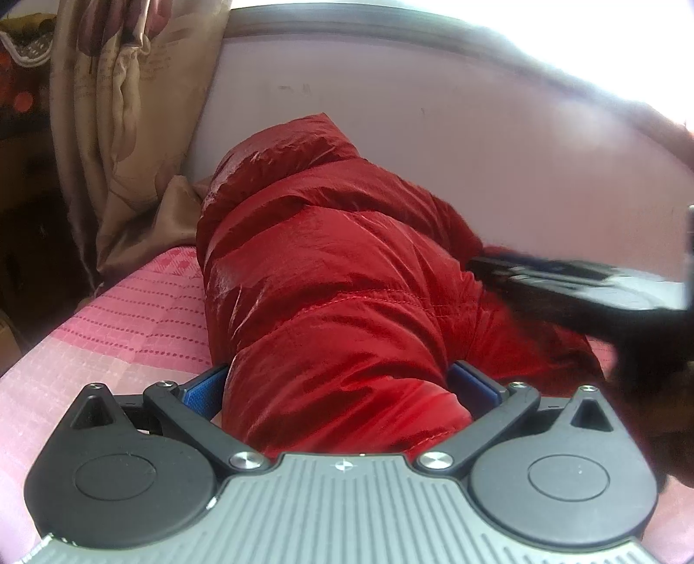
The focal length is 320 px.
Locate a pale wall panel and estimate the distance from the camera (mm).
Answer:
(434, 143), 540 mm

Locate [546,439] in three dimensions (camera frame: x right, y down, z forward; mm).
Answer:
(49, 36, 61)

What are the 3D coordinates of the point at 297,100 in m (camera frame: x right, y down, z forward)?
(-0.096, -0.376, 0.554)

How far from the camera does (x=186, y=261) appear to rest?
39.0 centimetres

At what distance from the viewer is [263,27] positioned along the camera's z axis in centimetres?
48.2

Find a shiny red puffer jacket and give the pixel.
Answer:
(330, 269)

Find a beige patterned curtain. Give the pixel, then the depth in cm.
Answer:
(122, 130), 44.4 cm

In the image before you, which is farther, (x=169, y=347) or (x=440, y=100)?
(x=440, y=100)

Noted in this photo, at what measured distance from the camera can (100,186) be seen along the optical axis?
1.599ft

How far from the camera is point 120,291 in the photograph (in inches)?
12.20

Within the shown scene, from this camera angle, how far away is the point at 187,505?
0.142 feet

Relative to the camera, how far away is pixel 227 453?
0.204 feet

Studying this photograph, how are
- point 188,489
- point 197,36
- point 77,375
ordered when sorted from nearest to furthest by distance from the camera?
point 188,489 → point 77,375 → point 197,36

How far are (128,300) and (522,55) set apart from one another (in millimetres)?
741

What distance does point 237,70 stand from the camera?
1.770 feet

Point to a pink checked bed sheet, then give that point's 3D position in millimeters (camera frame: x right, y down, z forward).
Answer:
(130, 321), at (-218, 32, 273)

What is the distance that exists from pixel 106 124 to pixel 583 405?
2.405 ft

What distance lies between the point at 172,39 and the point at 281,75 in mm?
255

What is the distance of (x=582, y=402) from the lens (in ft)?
0.24

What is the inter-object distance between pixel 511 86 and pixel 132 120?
717 millimetres

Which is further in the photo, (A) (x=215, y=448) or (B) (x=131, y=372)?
(B) (x=131, y=372)
